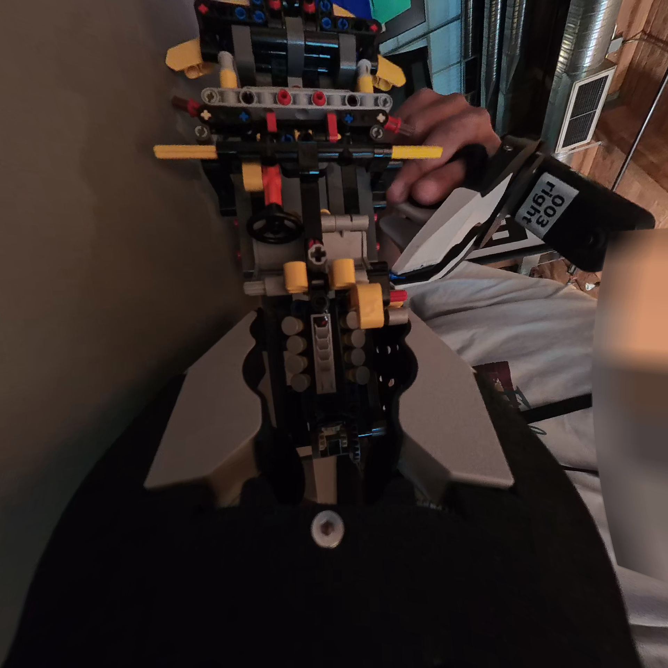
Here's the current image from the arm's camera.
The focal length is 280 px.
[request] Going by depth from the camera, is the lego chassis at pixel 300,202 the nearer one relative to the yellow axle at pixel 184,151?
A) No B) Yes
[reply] A
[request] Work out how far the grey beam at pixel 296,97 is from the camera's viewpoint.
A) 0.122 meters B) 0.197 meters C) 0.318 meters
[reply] A
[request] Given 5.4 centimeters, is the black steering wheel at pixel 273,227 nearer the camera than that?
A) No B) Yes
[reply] A
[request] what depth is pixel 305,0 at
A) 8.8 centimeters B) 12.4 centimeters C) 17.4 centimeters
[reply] B
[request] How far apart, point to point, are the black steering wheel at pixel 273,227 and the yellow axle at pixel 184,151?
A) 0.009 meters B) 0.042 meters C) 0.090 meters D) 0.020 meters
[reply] B
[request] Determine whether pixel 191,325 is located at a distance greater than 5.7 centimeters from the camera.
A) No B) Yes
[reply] B
